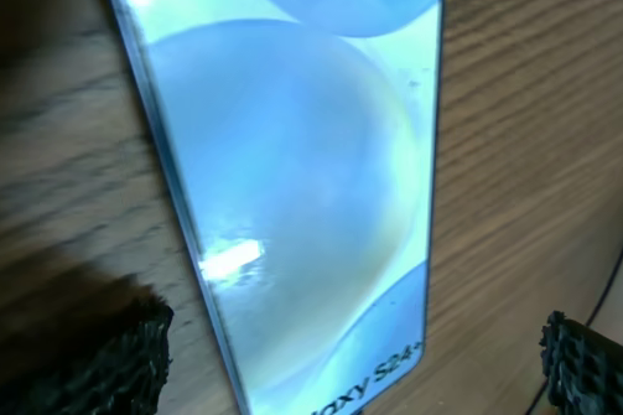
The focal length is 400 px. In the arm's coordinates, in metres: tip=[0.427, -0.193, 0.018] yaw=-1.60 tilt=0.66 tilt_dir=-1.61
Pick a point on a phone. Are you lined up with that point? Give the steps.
Phone: at (284, 56)
Going straight down, the gripper lands at: (303, 284)
Error right in the picture ≈ -0.001 m
Error up in the picture ≈ 0.061 m
Picture right, in the arm's axes = (cos(yaw), sin(yaw)) = (cos(-1.60), sin(-1.60)) = (-0.029, -1.000)
Picture up, in the arm's axes = (-sin(yaw), cos(yaw)) = (1.000, -0.029)
Move = error right · picture right + error up · picture up = -0.001 · (-0.029, -1.000) + 0.061 · (1.000, -0.029) = (0.061, -0.001) m
Target = tip + move = (0.427, -0.193) + (0.061, -0.001) = (0.488, -0.194) m
Distance to move = √(0.061² + (-0.001)²) = 0.061 m
Lined up (within 0.02 m)? 0.061 ≥ 0.02, so no
